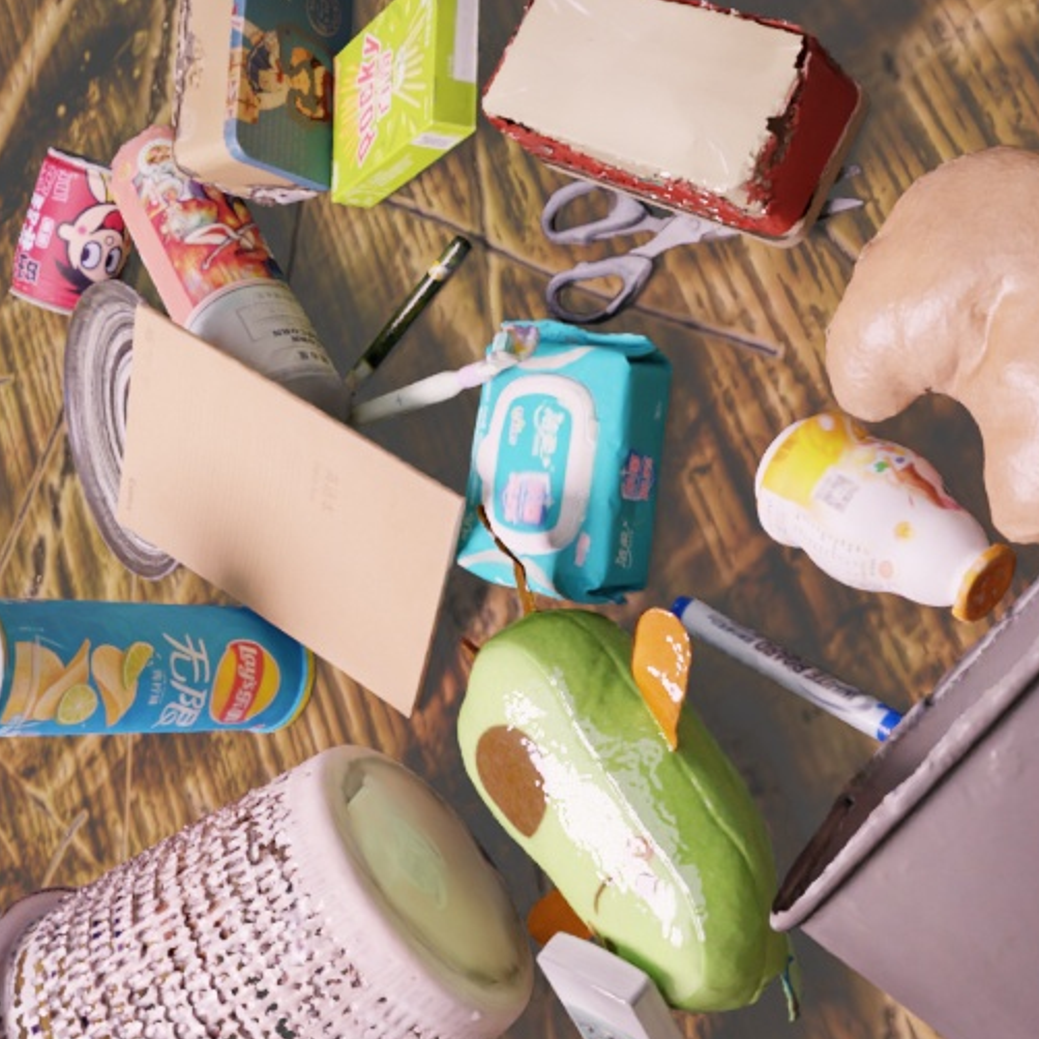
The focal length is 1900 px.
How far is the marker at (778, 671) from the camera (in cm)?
83.4
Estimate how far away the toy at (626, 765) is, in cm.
83.7
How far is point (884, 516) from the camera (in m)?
0.761
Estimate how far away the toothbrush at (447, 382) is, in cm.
95.8
